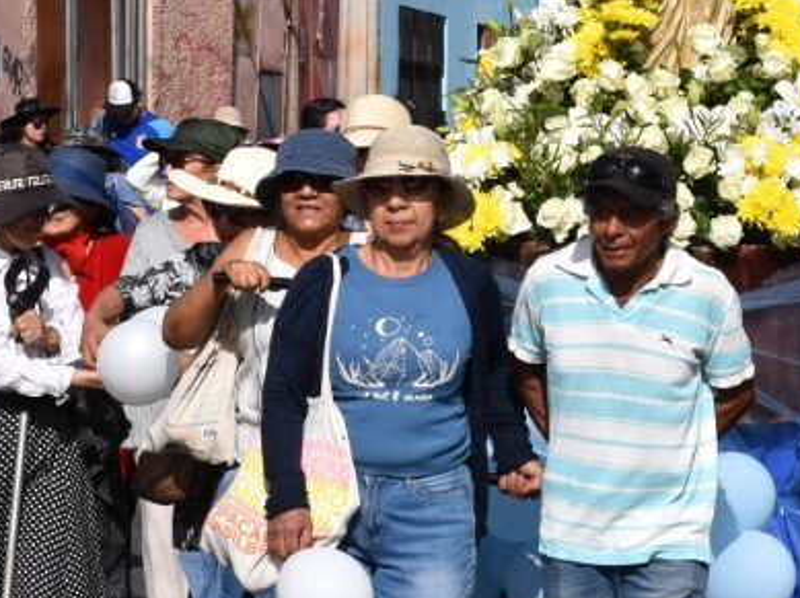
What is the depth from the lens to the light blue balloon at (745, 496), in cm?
673.0
